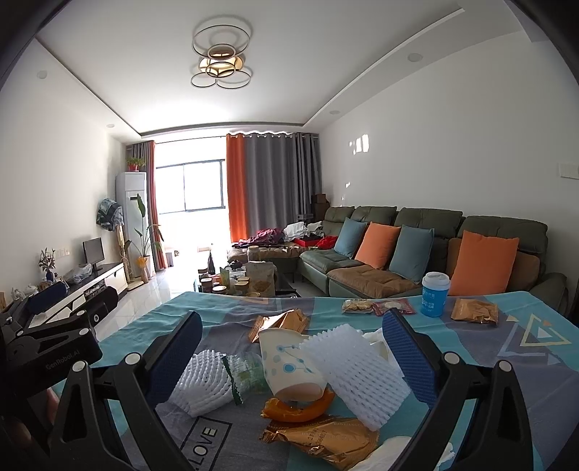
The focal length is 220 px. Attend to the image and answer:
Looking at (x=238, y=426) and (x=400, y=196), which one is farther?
(x=400, y=196)

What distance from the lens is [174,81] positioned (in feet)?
5.157

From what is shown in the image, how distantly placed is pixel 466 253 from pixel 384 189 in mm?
1442

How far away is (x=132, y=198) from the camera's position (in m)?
2.726

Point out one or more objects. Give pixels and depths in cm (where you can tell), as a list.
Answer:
- brown packet [474, 312]: 30.9 cm
- crumpled gold wrapper [322, 440]: 12.1 cm
- green sofa [429, 219]: 149.2 cm
- tabletop [541, 377]
- crushed clear plastic bottle [246, 373]
- white foam net sleeve [356, 370]

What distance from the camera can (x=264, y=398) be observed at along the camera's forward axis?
8.18 inches

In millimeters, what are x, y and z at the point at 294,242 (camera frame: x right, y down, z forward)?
(39, -116, 3009)

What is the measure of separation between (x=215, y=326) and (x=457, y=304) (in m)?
0.472

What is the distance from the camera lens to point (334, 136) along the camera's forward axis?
10.581ft

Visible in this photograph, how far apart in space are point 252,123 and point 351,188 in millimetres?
1914

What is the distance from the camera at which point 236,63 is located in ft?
5.082

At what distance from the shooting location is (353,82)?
185.4 cm

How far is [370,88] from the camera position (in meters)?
1.938

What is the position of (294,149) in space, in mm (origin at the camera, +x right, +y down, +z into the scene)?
(45, -1829, 3710)

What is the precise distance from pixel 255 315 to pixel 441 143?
1.948 meters

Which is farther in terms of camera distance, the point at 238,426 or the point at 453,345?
the point at 453,345

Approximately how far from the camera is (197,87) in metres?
1.770

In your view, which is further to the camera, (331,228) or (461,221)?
(331,228)
